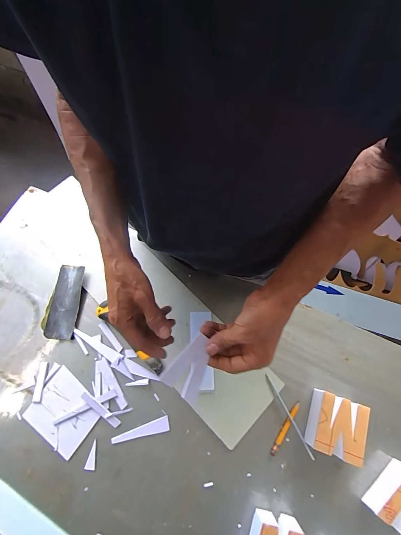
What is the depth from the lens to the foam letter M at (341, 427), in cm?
41.9
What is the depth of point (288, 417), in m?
0.434
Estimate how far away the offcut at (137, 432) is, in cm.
43.8
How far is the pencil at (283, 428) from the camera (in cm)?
43.2
